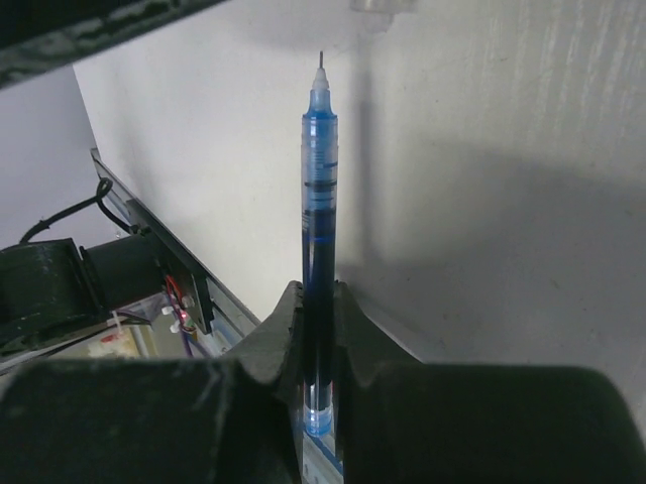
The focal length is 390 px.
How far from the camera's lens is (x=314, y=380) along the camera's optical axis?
0.128 m

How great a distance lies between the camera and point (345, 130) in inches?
4.74

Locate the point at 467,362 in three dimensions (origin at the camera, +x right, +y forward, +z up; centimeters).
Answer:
(4.1, 11.1, -3.3)

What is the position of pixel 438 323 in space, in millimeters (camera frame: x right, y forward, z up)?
(34, 116, -23)

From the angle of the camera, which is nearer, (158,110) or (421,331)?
(421,331)

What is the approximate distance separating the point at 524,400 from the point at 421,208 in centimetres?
7.8

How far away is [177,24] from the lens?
0.638 ft

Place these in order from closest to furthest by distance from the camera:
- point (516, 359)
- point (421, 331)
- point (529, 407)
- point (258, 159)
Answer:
point (529, 407), point (516, 359), point (421, 331), point (258, 159)

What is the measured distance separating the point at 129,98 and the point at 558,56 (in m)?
0.323

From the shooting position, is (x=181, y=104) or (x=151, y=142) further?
(x=151, y=142)

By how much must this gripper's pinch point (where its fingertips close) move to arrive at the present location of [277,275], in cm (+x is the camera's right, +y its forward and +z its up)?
(-2.2, 4.6, 0.2)

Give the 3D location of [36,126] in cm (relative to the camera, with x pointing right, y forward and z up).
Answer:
(-39.7, 53.6, 16.3)

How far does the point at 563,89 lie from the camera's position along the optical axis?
0.070 metres

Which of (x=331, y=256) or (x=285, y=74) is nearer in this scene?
(x=331, y=256)

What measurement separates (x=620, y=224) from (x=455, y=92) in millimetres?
42

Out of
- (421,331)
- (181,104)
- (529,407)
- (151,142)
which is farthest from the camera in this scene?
(151,142)

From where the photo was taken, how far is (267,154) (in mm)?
164

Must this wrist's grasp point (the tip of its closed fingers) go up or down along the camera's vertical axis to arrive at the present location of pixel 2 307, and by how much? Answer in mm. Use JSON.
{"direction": "down", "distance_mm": 28}

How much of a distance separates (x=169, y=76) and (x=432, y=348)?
0.207 metres

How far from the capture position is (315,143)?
0.099 m

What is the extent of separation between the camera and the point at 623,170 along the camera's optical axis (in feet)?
0.220

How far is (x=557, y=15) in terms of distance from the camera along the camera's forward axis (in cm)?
6.7

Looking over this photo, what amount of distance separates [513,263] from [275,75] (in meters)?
0.103

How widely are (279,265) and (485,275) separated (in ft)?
0.364

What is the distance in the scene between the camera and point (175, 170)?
27.7 centimetres

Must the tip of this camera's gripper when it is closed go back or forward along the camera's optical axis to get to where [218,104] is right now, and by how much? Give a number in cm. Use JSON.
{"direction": "forward", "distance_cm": 3.6}

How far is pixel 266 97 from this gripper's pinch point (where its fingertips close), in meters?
0.077
